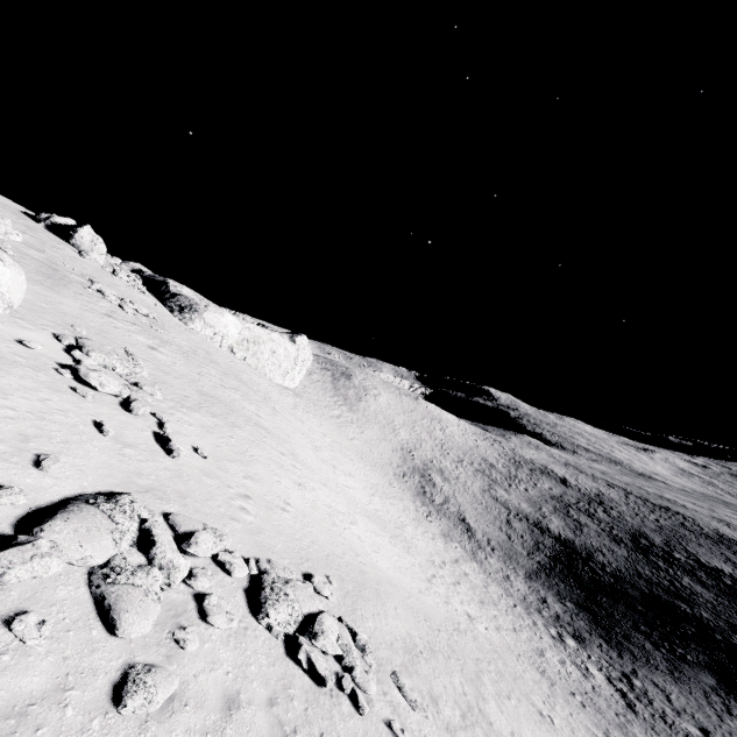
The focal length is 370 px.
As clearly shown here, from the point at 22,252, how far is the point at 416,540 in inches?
1413

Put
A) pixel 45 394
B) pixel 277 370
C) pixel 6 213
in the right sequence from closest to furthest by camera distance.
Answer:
pixel 45 394 < pixel 6 213 < pixel 277 370

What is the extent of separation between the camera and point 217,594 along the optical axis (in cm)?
899

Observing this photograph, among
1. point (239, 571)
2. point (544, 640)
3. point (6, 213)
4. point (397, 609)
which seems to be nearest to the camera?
point (239, 571)

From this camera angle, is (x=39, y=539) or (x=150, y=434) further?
(x=150, y=434)

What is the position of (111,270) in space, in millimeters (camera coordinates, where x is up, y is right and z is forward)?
(9491, -25186, 36358)

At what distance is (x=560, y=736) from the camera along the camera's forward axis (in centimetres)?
1592

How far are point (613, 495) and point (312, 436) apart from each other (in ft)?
225

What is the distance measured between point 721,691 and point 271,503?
37.0 meters

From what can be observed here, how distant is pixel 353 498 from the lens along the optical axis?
96.8ft

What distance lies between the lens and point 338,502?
24.6 m

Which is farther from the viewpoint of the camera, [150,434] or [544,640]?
[544,640]

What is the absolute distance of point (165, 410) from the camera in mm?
16332

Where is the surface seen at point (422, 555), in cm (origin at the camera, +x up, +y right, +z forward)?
(-1525, 434, 3018)

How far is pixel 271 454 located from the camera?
71.4 feet

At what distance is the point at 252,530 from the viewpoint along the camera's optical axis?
514 inches

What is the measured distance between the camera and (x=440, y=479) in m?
56.2

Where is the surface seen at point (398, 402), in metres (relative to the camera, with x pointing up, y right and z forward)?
(-7.32, 6.40, 78.78)

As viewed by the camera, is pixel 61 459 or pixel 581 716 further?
pixel 581 716

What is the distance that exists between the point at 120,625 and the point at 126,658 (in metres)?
0.51

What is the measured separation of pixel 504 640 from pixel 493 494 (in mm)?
35584

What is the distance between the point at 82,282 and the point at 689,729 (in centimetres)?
4857

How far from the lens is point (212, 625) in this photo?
7.93 m
